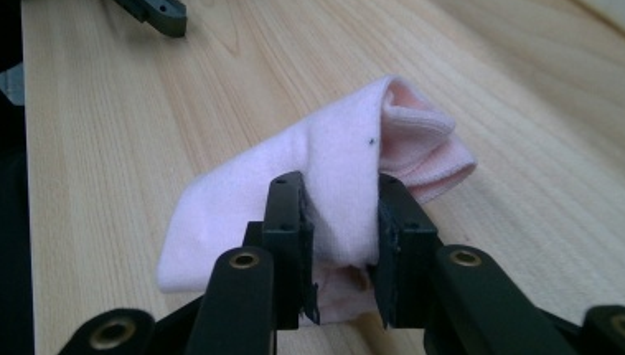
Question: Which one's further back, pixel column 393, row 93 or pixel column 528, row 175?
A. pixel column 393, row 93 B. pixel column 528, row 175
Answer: B

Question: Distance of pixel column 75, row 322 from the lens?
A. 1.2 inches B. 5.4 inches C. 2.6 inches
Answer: B

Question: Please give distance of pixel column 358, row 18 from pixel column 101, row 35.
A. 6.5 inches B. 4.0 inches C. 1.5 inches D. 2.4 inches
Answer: A

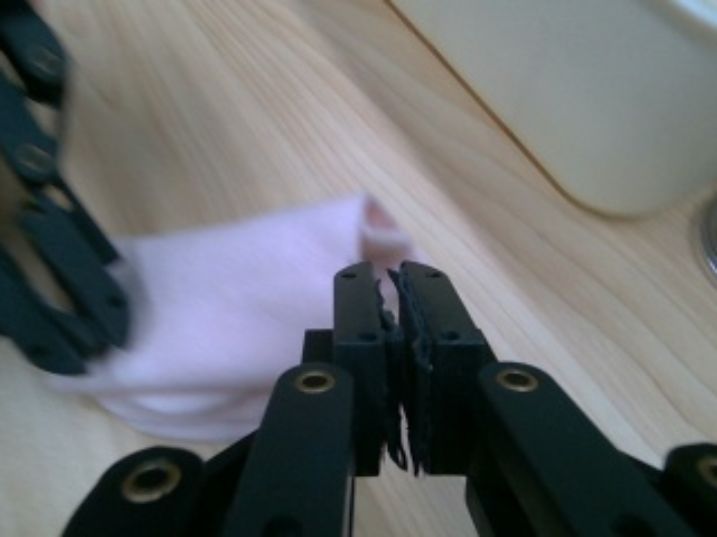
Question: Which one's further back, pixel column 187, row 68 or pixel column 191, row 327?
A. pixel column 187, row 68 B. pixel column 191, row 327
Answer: A

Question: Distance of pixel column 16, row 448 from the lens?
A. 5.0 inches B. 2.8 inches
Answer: A

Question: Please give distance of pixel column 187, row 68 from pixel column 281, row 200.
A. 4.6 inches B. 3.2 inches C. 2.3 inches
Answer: B

